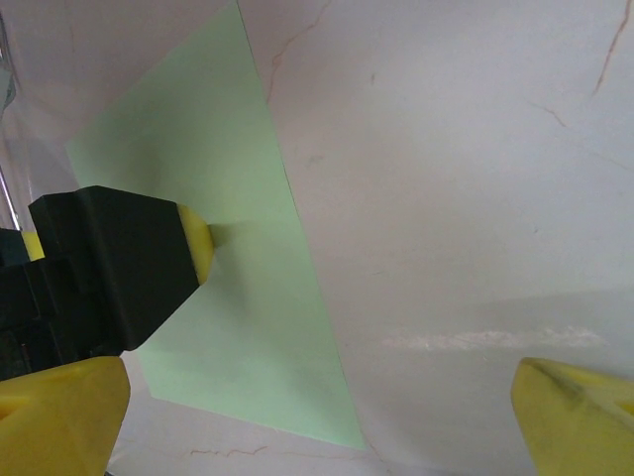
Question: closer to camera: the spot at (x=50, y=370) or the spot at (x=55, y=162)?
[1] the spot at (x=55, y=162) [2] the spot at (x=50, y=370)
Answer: 2

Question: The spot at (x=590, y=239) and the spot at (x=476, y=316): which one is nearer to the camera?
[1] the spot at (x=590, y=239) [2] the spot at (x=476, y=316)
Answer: 1

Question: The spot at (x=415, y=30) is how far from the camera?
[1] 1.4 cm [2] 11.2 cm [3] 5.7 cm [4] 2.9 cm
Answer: 2

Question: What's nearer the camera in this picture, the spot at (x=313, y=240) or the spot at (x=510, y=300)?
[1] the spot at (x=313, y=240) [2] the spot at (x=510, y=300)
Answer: 2

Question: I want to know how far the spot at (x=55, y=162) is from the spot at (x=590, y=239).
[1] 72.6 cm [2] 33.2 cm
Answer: 2

